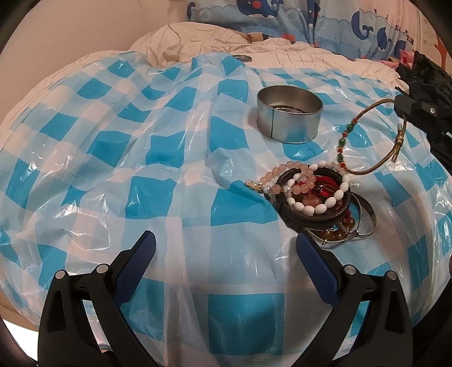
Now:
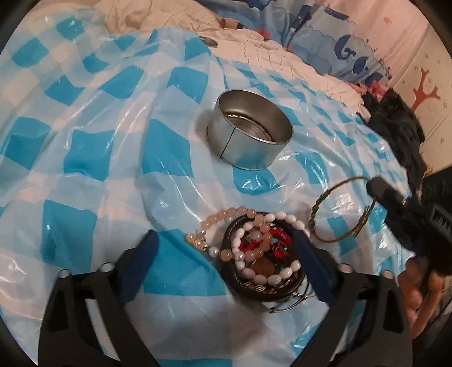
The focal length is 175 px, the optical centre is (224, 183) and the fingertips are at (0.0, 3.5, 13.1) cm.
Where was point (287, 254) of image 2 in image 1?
[331, 191]
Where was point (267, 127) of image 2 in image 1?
[303, 108]
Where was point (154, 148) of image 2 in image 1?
[217, 134]
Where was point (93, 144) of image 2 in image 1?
[168, 143]
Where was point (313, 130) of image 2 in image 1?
[348, 105]
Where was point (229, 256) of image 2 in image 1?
[279, 189]
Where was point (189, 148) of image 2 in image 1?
[244, 134]
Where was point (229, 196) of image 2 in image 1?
[281, 160]
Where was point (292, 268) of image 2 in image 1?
[335, 197]
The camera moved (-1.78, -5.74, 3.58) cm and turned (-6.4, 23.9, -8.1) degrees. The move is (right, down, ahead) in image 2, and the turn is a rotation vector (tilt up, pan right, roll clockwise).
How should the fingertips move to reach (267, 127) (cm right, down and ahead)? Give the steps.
Same point in image 1: (303, 108)
Lens distortion: too large to triangulate
Estimated depth ≈ 22.9 cm
Right of the camera ≈ 6.1 cm
Down from the camera ≈ -7.9 cm
Offset = (right, down, depth) - fingertips = (6.1, -7.9, 22.9) - (0.0, 3.5, 13.1) = (6.1, -11.4, 9.8) cm
If I closed now, would that point be between the fingertips? no
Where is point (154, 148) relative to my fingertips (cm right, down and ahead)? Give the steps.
Same point in image 1: (217, 134)
Lens distortion: small
Corrected for the turn = (217, 134) rotated by (6.4, -23.9, 8.1) degrees = (146, 99)
Disparity in y = 99 - 148 = -49 px
Pixels from centre = 99 - 183 = -84 px
Depth = (focal length × move down - pixels from centre × move ahead) / disparity = (175 × (-5.74) - (-84) × 3.58) / (-49) = (-1004.5 - (-300.72)) / (-49) = -703.78 / (-49) = 14.4 cm
Right of the camera ≈ -6.2 cm
Down from the camera ≈ -3.1 cm
Offset = (right, down, depth) - fingertips = (-6.2, -3.1, 14.4) - (0.0, 3.5, 13.1) = (-6.2, -6.6, 1.3) cm
If I closed now, would that point be between the fingertips? no
